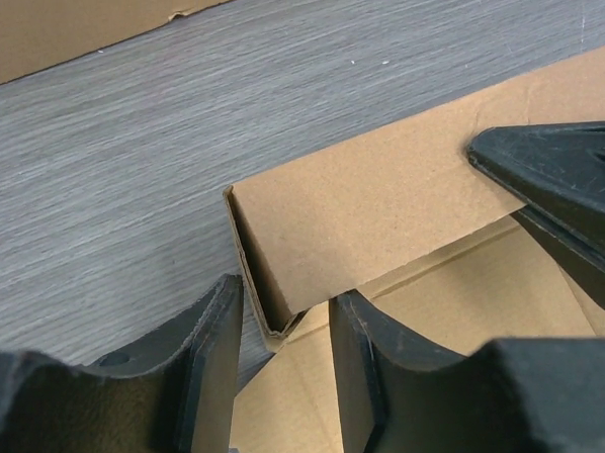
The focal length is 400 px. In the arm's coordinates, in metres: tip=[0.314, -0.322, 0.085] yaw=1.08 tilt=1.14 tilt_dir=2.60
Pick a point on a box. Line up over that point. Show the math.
Box: pixel (22, 35)
Where the gripper would land: (285, 288)
Error right in the picture ≈ -0.131 m
Error up in the picture ≈ 0.133 m
Picture right, in the arm's axes = (cos(yaw), sin(yaw)) = (cos(1.08), sin(1.08)) = (0.471, 0.882)
Picture up, in the arm's axes = (-sin(yaw), cos(yaw)) = (-0.882, 0.471)
Move = error right × picture right + error up × picture up = -0.131 × (0.471, 0.882) + 0.133 × (-0.882, 0.471) = (-0.179, -0.053) m
Goal = tip + move = (0.314, -0.322) + (-0.179, -0.053) = (0.135, -0.375) m
Length of the move = √((-0.179)² + (-0.053)²) = 0.187 m
Already lined up (within 0.02 m)? 0.187 ≥ 0.02, so no
